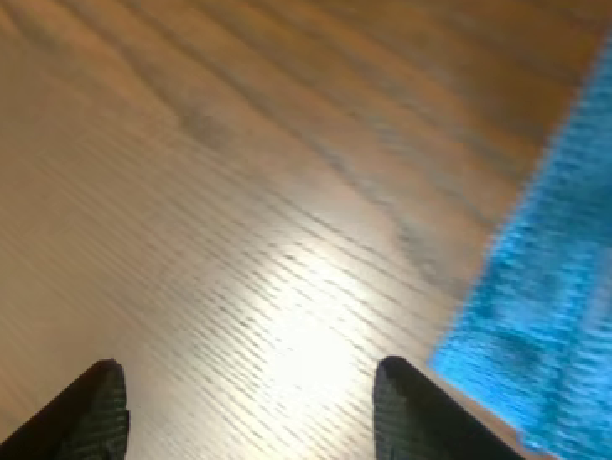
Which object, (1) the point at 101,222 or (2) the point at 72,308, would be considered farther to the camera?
(2) the point at 72,308

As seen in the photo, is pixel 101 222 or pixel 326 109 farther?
pixel 101 222

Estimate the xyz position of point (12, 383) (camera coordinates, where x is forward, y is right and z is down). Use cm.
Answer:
(26.3, -14.8, 7.8)

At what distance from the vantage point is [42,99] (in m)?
0.20

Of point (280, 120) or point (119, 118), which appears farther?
point (119, 118)

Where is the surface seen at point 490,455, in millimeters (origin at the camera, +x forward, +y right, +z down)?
(65, 21, 25)

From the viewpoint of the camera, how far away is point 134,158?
0.19 metres

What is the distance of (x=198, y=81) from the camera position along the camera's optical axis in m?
0.17

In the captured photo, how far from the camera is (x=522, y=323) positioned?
0.14 m

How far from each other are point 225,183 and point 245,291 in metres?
0.04

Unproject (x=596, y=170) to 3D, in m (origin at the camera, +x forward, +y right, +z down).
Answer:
(0.125, 0.063, -0.013)

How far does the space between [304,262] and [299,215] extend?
0.01m

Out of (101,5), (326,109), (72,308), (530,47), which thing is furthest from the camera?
(72,308)

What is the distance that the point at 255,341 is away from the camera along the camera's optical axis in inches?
7.47

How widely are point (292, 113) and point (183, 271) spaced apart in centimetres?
7.2

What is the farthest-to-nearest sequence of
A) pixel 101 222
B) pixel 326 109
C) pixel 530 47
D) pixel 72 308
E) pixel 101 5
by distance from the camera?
1. pixel 72 308
2. pixel 101 222
3. pixel 101 5
4. pixel 326 109
5. pixel 530 47

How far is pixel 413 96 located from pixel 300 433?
11.9cm

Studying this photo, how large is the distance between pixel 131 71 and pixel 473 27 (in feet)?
0.37

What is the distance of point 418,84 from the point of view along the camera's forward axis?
0.477 feet

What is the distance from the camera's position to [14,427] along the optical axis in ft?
0.89

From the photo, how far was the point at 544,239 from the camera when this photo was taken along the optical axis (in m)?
0.13

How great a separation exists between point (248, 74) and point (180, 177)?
0.146 ft

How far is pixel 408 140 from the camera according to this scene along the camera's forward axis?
5.92 inches
